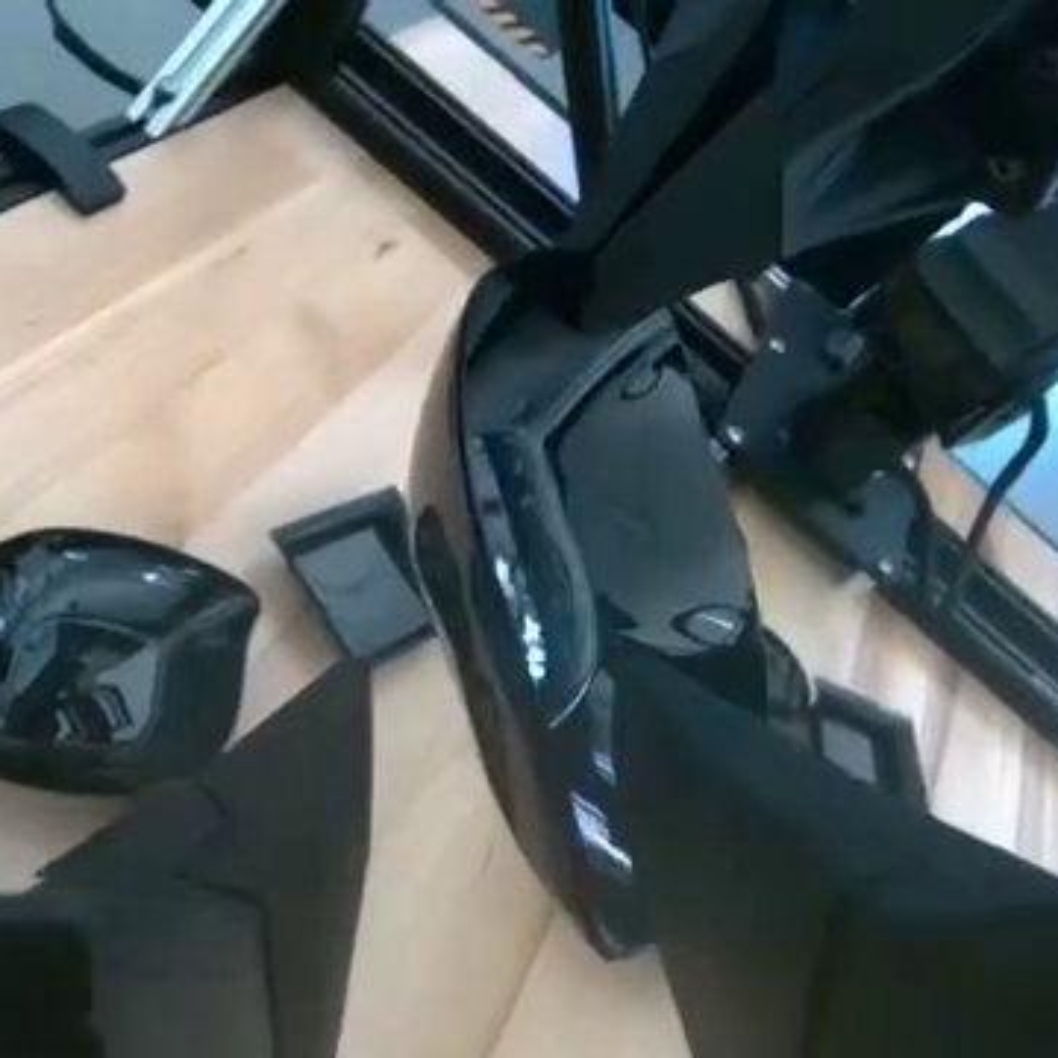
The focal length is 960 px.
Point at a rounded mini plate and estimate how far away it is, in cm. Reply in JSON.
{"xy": [77, 692], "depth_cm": 27.4}
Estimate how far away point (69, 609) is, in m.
0.281
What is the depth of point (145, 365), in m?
0.377
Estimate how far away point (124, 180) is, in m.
0.424
